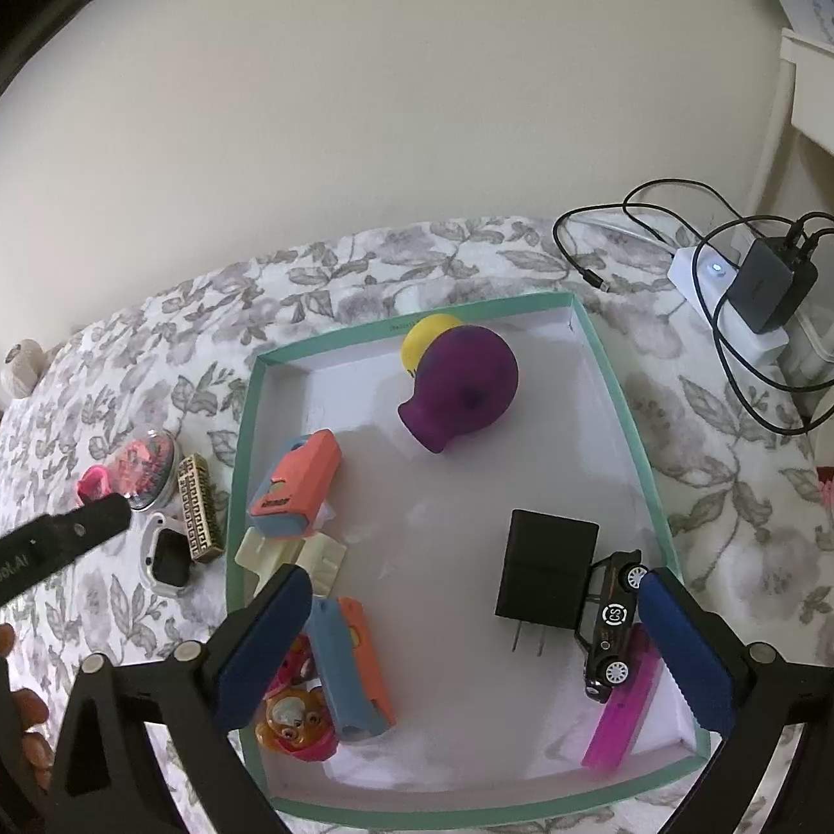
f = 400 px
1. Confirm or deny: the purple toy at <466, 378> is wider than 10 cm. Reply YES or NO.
NO.
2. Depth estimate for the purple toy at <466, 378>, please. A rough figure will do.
Around 19 cm.
